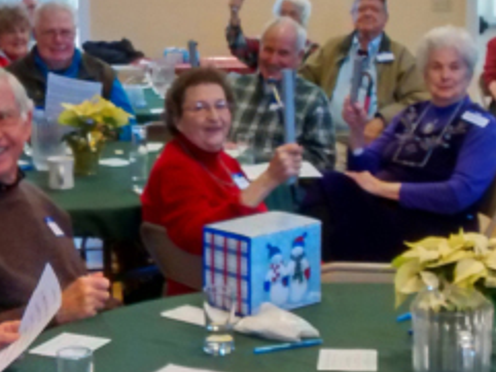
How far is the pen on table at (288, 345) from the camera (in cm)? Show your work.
Edges: (253, 350), (322, 340)
Physical span ≈ 13.8 cm
Span in the image = √((322 − 253)² + (350 − 340)²) = 70 px
Focal length ≈ 1240 px
Distance from the camera = focal length × physical span / span in the image = 1240 × 13.8 / 70 = 244.5 cm
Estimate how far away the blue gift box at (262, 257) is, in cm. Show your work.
Edges: (202, 263), (321, 263)
Physical span ≈ 25.4 cm
Span in the image = 321 − 202 = 119 px
Distance from the camera = focal length × physical span / span in the image = 1240 × 25.4 / 119 = 264.7 cm
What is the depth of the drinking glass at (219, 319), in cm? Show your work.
Edges: (219, 283), (219, 356)
Physical span ≈ 14.5 cm
Span in the image = 356 − 283 = 73 px
Distance from the camera = focal length × physical span / span in the image = 1240 × 14.5 / 73 = 246.3 cm
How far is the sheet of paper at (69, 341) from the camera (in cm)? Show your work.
Edges: (28, 351), (110, 338)
Physical span ≈ 16.6 cm
Span in the image = √((110 − 28)² + (351 − 338)²) = 83 px
Distance from the camera = focal length × physical span / span in the image = 1240 × 16.6 / 83 = 248.0 cm
